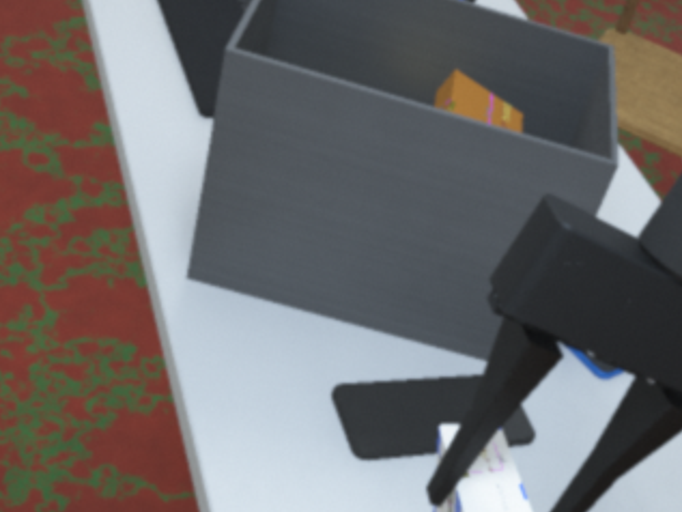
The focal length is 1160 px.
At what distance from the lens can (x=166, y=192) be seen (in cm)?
107.1

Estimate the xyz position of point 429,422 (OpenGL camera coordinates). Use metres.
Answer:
(0.069, -0.131, -0.900)

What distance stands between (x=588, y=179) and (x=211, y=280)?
327mm

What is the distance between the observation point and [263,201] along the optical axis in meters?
0.924

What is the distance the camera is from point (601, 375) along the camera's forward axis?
993 millimetres

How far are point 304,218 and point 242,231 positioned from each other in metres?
0.055

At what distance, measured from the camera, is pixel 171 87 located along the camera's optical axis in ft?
3.966

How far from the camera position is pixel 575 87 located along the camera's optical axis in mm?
1032

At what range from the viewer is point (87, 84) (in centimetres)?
287.3

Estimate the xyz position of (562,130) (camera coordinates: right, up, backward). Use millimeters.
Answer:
(204, 116, -1059)

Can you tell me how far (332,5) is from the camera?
40.47 inches

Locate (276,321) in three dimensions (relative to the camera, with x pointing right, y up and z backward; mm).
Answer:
(-53, -55, -967)

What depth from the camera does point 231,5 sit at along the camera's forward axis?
1.348m

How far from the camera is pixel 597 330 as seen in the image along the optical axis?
49.5cm
